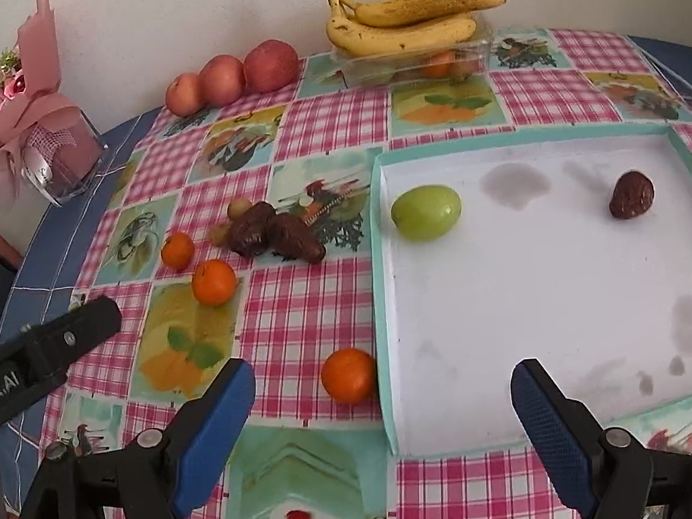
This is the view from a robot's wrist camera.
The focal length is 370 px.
The range from the camera to the white tray seen at <618, 306> is 213 millimeters.
Width-wise, the green fruit seen at <427, 212> comes in at 49 millimeters.
Relative to the camera, the dark brown wrinkled fruit seen at <634, 193> sits at a depth of 223 millimeters.
